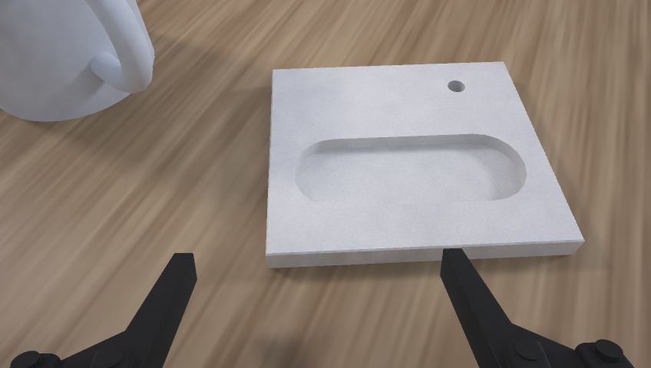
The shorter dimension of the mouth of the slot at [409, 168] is 3cm.
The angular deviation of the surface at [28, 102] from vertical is 0°.
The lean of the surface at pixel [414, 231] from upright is 90°.
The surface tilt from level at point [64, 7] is 90°.
